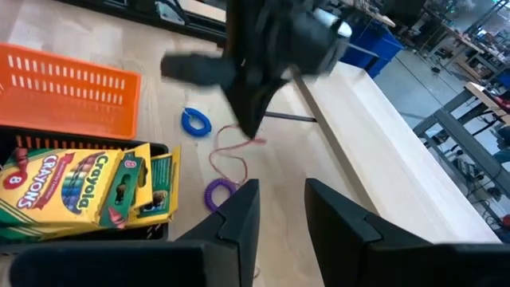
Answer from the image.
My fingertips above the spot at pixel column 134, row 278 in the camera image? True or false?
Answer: true
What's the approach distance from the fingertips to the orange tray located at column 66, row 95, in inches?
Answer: roughly 9.1 inches
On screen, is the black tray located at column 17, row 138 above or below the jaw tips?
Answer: above
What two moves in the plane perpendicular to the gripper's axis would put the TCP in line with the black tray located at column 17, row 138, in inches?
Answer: 9.1 inches left / 0.9 inches down
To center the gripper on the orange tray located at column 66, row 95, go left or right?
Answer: left
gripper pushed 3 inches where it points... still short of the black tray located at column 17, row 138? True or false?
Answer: true
